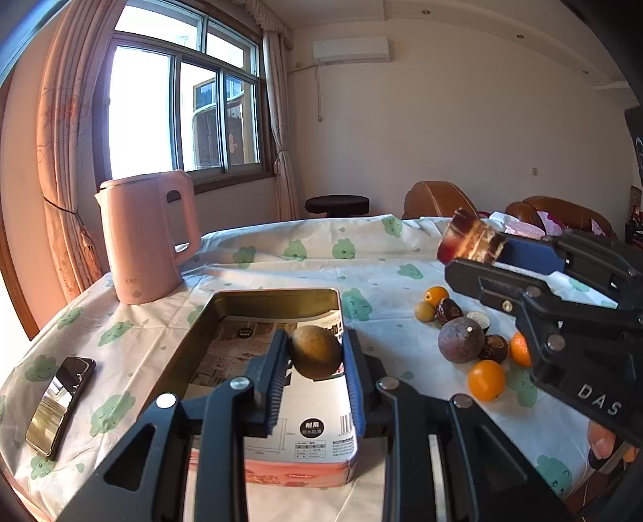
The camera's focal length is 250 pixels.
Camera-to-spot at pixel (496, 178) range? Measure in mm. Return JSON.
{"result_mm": 1964}

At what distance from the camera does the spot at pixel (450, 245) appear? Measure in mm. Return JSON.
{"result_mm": 108}

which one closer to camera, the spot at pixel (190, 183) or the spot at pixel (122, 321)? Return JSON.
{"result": "spot at pixel (122, 321)"}

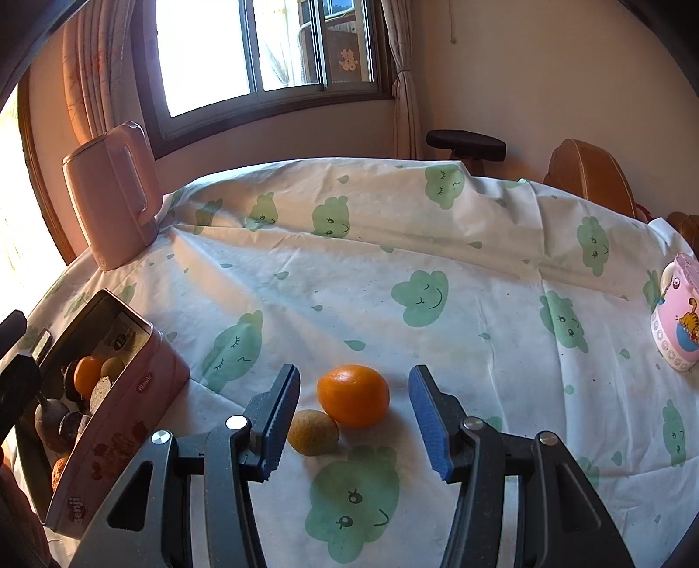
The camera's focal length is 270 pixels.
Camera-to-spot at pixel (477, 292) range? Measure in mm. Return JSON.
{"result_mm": 204}

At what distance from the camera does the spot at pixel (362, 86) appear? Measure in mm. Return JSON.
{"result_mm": 1510}

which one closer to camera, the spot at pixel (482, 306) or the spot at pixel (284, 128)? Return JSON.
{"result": "spot at pixel (482, 306)"}

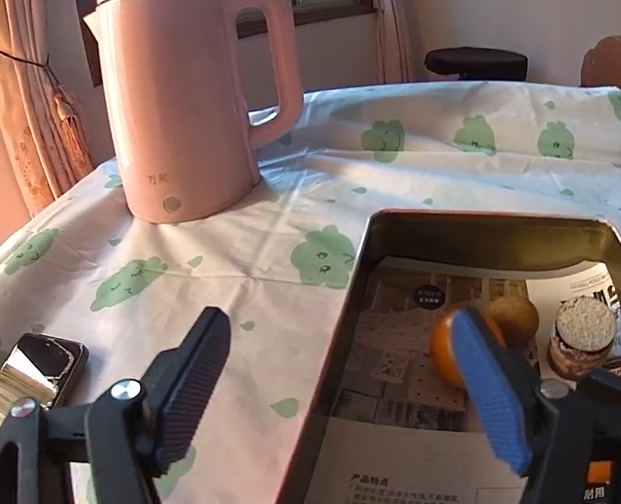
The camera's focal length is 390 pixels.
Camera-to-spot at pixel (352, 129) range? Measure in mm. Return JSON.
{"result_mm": 378}

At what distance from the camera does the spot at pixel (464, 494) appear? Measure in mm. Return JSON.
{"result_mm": 123}

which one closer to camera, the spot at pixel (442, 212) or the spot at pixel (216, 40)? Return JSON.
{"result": "spot at pixel (442, 212)"}

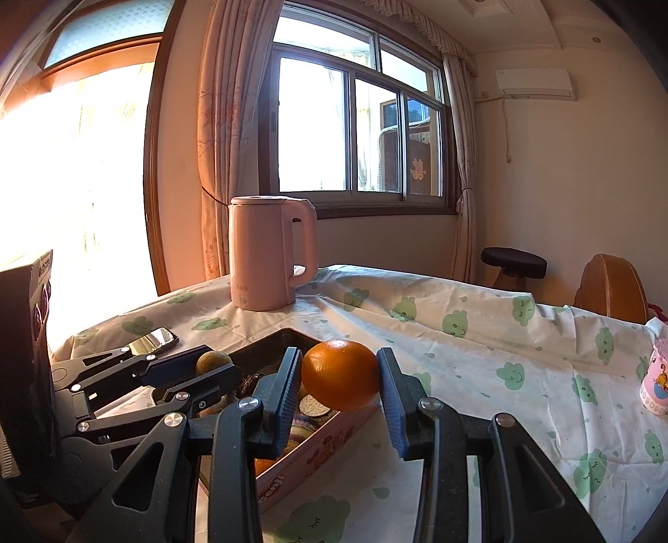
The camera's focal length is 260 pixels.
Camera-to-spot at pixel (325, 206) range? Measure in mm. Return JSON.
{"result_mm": 1367}

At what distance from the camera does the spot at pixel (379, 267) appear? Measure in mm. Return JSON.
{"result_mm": 1728}

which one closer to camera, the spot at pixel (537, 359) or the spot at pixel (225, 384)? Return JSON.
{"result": "spot at pixel (225, 384)"}

